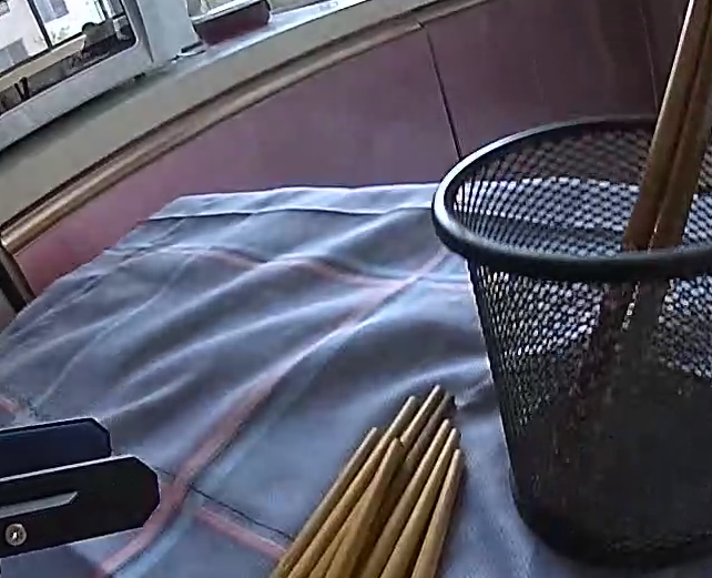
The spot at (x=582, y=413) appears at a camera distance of 15.2 cm.
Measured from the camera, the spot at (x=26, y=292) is 65.2 cm away.
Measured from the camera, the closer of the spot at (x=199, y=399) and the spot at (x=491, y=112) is the spot at (x=199, y=399).
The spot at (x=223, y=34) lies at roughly 106.3 cm from the camera.
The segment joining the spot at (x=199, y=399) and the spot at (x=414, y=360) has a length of 9.9 cm.
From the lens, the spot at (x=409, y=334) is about 28.7 cm away.
